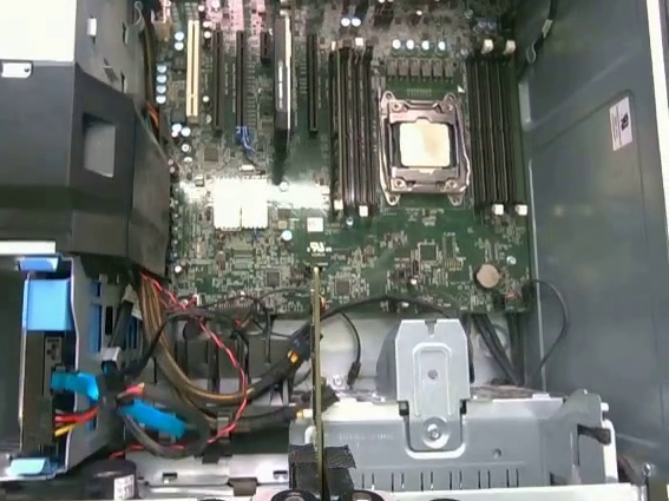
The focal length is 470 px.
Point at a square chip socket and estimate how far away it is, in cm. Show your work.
Location: (424, 150)
Edge pixels: (424, 100), (424, 192)
Apparent size = 192 - 100 = 92 px
Real size: about 8.3 cm
Depth = focal length * real size / apparent size = 470 * 8.3 / 92 = 42.4 cm
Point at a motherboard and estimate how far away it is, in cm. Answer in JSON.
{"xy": [342, 134], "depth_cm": 40.2}
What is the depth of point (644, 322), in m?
0.283
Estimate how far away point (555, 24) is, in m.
0.372
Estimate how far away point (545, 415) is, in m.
0.307
